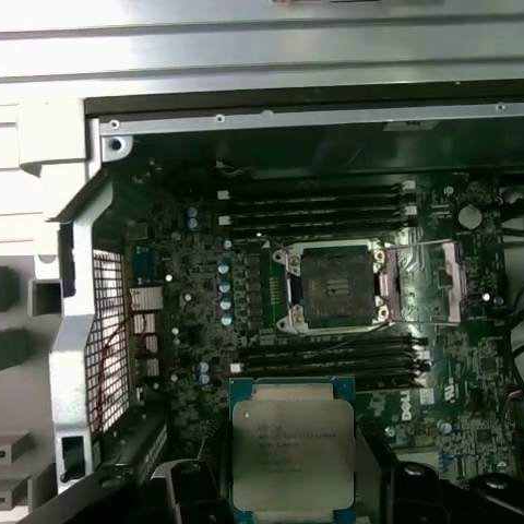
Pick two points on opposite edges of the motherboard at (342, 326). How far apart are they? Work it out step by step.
Physical span ≈ 29.8 cm
Edge pixels: (135, 324), (503, 329)
Span in pixels = sqrt((503 - 135)^2 + (329 - 324)^2) = 368 px
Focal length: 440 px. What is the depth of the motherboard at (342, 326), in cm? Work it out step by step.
Depth = focal length * physical span / span in pixels = 440 * 29.8 / 368 = 35.6 cm
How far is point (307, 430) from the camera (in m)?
0.150
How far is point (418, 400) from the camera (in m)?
0.355
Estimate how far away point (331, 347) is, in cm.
35.1
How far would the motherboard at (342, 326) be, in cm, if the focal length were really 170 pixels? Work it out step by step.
Depth = focal length * physical span / span in pixels = 170 * 29.8 / 368 = 13.8 cm
